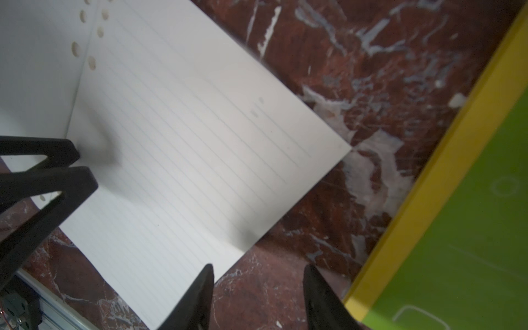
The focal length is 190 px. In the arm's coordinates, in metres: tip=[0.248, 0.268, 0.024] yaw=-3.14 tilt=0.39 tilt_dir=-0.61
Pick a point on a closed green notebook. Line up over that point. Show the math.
Closed green notebook: at (456, 242)
Spot straight below the gripper: (268, 250)
Error right in the image ≈ 0.079 m
Error up in the image ≈ 0.027 m
Image right, in the arm's axes = (cos(yaw), sin(yaw)) = (cos(-3.14), sin(-3.14)) = (-1.000, -0.002)
Image up, in the arm's axes = (-sin(yaw), cos(yaw)) = (0.002, -1.000)
Move = error right × image right + error up × image up = 0.079 × (-1.000, -0.002) + 0.027 × (0.002, -1.000) = (-0.079, -0.027) m
Goal = tip + move = (0.248, 0.268) + (-0.079, -0.027) = (0.169, 0.241) m
Length of the move = √((-0.079)² + (-0.027)²) = 0.083 m
Lined up before the move (within 0.02 m)? 0.083 ≥ 0.02, so no
